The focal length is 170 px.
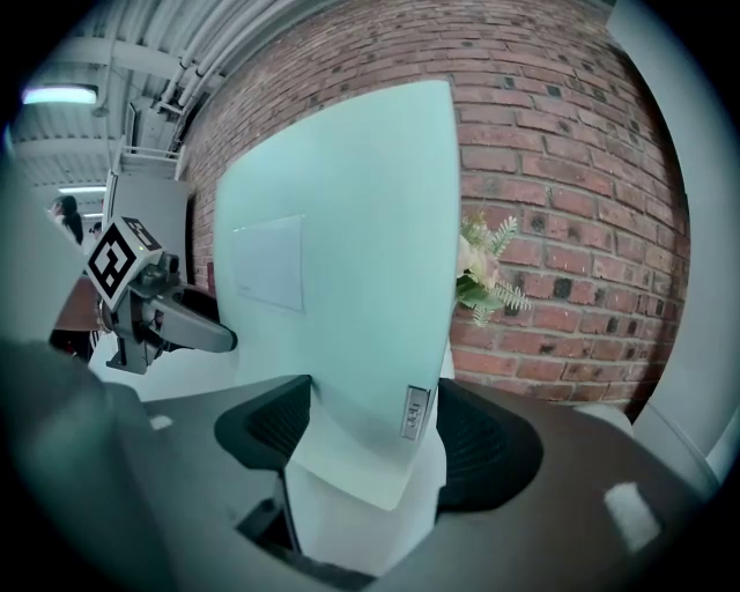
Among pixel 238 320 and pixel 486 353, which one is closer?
pixel 238 320

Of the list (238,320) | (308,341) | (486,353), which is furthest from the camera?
(486,353)

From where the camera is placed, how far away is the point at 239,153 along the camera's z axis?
0.524 meters

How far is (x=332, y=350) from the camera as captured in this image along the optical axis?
0.273 feet

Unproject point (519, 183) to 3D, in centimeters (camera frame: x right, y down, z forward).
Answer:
(27.4, -20.3, 23.2)

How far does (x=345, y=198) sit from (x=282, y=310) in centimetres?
7.3

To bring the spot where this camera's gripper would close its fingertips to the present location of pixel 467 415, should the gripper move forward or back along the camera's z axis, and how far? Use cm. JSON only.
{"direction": "back", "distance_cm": 5.2}

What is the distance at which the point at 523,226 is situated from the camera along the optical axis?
247 mm

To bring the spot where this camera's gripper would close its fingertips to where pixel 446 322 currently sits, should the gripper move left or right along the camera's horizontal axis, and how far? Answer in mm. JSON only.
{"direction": "right", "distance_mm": 35}

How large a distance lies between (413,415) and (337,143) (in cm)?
13.4

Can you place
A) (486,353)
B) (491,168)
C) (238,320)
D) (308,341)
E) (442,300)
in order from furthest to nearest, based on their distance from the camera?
(486,353) → (491,168) → (238,320) → (308,341) → (442,300)

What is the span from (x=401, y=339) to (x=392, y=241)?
0.038 meters

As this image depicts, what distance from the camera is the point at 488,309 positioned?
0.184m

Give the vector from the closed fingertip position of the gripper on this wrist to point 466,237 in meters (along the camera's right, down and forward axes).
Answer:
(0.104, -0.110, 0.056)

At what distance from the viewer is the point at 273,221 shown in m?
0.095

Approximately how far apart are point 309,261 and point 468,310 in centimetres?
32.3

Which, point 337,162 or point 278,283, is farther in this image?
point 278,283

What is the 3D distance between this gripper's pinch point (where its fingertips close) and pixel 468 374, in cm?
33.7

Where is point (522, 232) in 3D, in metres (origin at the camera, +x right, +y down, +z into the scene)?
(0.274, -0.109, 0.251)

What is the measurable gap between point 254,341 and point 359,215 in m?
0.118

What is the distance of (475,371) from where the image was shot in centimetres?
32.5

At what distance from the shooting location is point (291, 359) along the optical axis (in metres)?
0.099

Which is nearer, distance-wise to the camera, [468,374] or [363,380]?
[363,380]

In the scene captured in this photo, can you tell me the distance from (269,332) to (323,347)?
0.159ft

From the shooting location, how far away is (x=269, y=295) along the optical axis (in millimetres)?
103

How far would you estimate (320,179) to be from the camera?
0.242ft

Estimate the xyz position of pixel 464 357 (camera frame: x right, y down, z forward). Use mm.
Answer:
(195, 138, 330)
